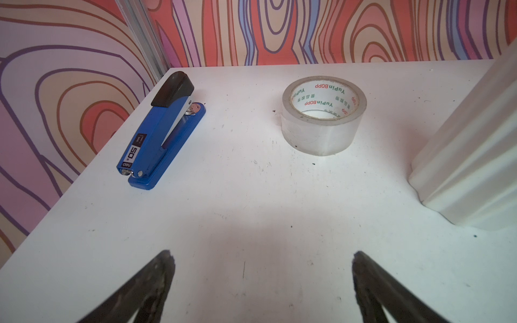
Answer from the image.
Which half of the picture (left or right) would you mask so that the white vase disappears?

Right

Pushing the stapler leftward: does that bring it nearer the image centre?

No

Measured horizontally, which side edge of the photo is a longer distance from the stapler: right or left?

Right

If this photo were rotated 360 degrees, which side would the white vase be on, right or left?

Right

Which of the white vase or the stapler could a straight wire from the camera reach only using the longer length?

The stapler

